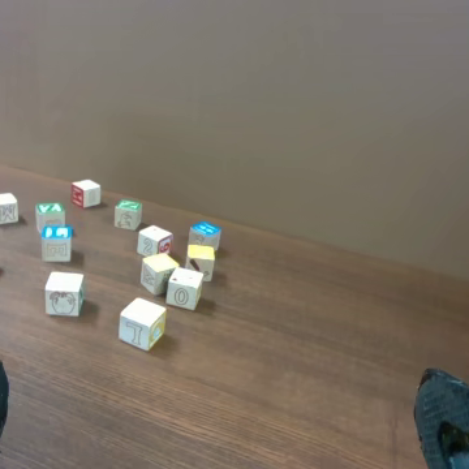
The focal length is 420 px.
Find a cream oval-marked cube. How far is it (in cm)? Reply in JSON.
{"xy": [140, 330], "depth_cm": 35.9}
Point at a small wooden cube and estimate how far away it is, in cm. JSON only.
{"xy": [64, 285], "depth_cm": 38.5}
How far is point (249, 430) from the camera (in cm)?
30.8
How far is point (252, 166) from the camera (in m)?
0.608
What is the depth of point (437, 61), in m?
0.497
